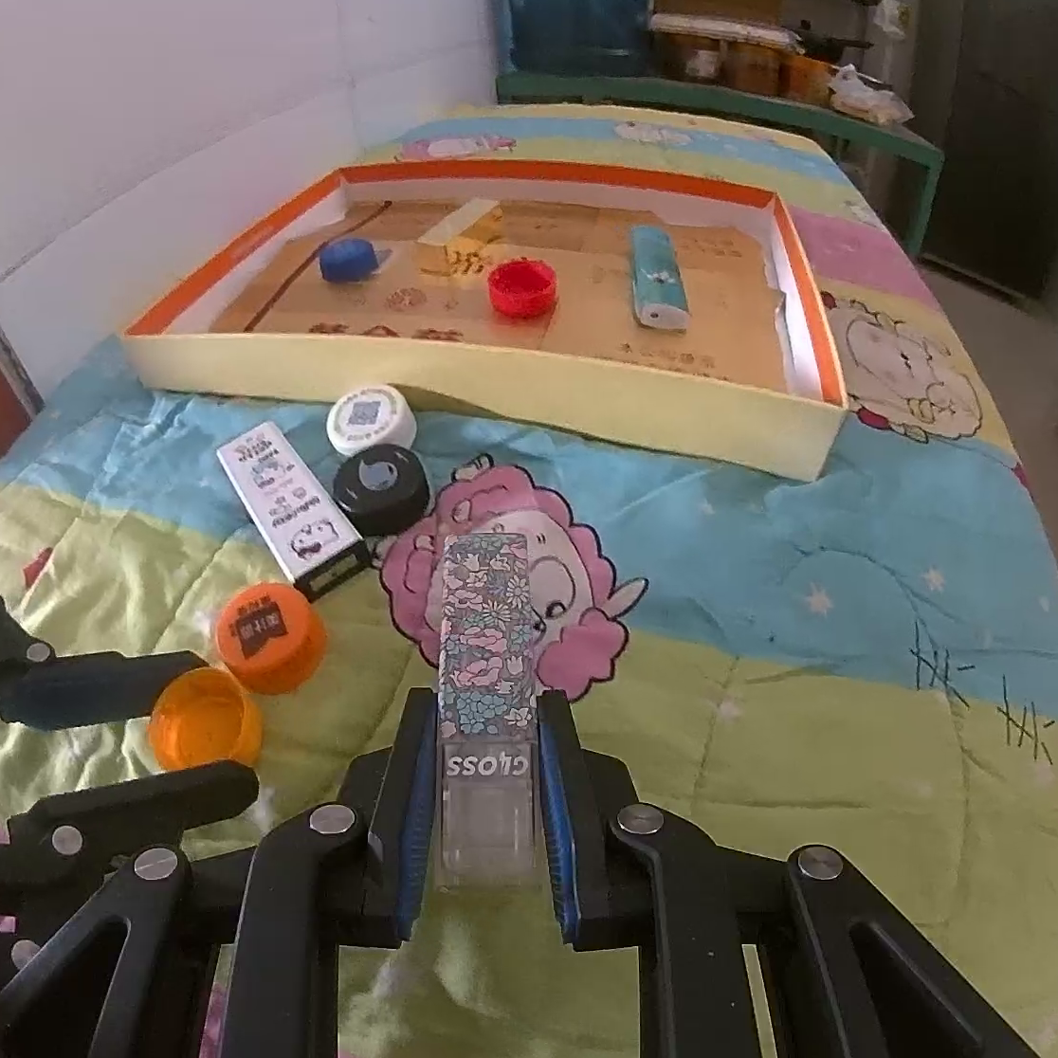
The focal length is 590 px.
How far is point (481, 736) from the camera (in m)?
0.11
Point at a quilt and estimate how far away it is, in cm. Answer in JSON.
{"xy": [788, 665], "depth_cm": 14.2}
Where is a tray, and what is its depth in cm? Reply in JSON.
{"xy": [484, 371], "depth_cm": 18.7}
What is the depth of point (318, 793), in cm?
13.2
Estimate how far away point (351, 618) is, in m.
0.16
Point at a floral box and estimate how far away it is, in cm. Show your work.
Pixel: (486, 655)
Edges: (438, 710), (535, 710)
Span in the image = 535 - 438 = 97 px
Real span: about 1.9 cm
Distance from the camera = focal length * real span / span in the image = 590 * 1.9 / 97 = 11.6 cm
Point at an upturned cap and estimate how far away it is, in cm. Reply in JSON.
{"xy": [207, 721], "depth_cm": 13.4}
